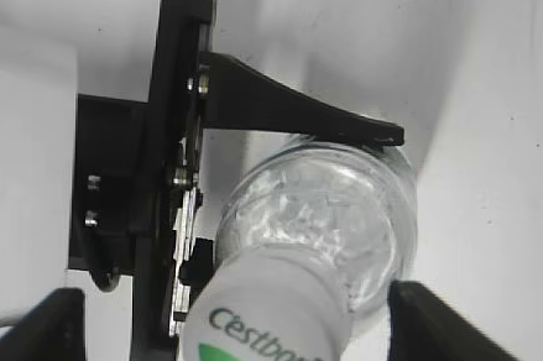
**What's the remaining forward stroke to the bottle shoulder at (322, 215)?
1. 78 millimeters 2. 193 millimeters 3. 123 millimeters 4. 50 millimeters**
4.

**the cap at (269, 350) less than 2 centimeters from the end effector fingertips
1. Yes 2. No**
1.

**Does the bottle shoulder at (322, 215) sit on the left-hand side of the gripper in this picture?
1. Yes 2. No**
2.

